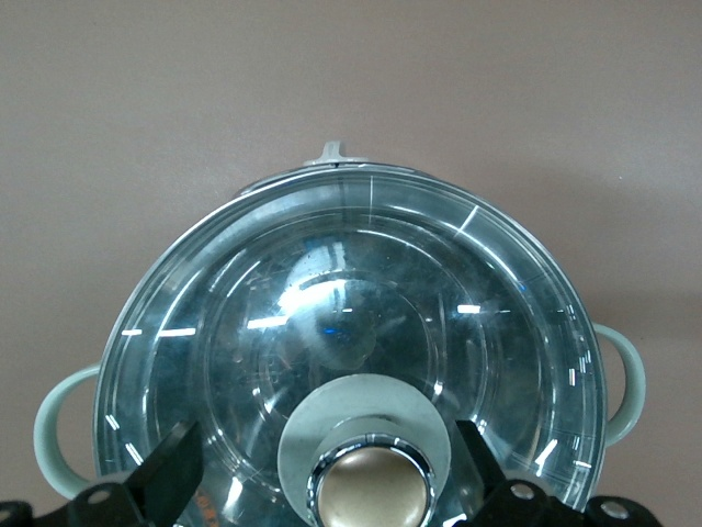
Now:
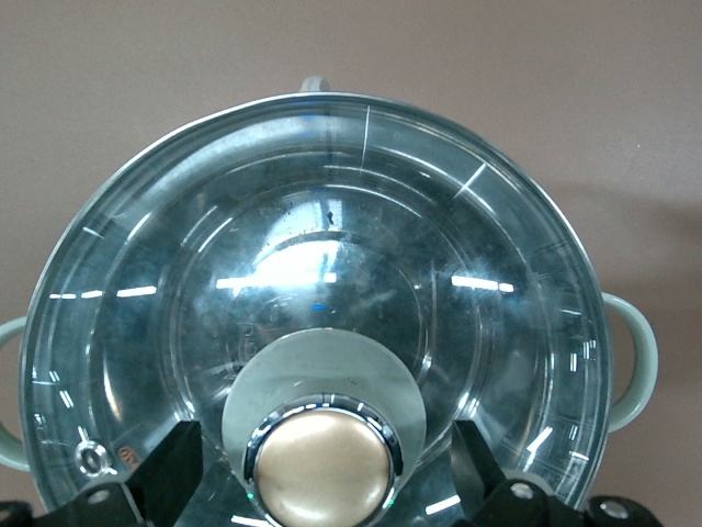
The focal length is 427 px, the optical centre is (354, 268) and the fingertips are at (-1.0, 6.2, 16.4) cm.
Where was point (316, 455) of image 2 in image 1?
[366, 486]
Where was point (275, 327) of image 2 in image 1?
[299, 361]
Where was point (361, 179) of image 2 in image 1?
[371, 224]
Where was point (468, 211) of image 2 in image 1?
[465, 249]
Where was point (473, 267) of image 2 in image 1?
[475, 296]
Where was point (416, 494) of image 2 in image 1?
[443, 512]
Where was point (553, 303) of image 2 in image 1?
[547, 325]
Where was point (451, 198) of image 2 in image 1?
[450, 239]
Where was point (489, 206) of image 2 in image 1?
[483, 245]
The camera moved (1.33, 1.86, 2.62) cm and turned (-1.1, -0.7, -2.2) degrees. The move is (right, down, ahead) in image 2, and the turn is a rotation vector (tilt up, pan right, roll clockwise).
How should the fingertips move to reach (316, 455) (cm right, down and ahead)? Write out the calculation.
Same point in image 1: (366, 486)
Lens distortion: small
Without the rotation = (366, 486) rotated by (1.1, 0.7, 2.2) degrees = (363, 476)
Shift in x = 363 - 316 = 47 px
Pixels from centre = 363 - 354 = 9 px
Depth = (focal length × move right - pixels from centre × move ahead) / shift = (427 × 1.33 - 9 × 2.62) / 47 = (567.91 - 23.58) / 47 = 544.33 / 47 = 11.6 cm
Right of the camera = (x - centre x) × depth / focal length = (316 - 354) × 11.6 / 427 = -1.0 cm
Down from the camera = (y - centre y) × depth / focal length = (455 - 268) × 11.6 / 427 = 5.1 cm
Offset = (right, down, depth) - fingertips = (-1.0, 5.1, 11.6) - (-1.0, 6.2, 16.4) = (0.0, -1.1, -4.8) cm
Between the fingers? maybe
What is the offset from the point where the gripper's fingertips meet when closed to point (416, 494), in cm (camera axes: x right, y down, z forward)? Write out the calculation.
Same point in image 1: (443, 512)
Lens distortion: small, but the parallax is too slight for a reliable depth
Depth by eye ≈ 19.6 cm
Right of the camera = (x - centre x) × depth / focal length = (416 - 354) × 19.6 / 427 = 2.8 cm
Down from the camera = (y - centre y) × depth / focal length = (494 - 268) × 19.6 / 427 = 10.4 cm
Offset = (right, down, depth) - fingertips = (2.8, 10.4, 19.6) - (-1.0, 6.2, 16.4) = (3.8, 4.2, 3.2) cm
Between the fingers? no
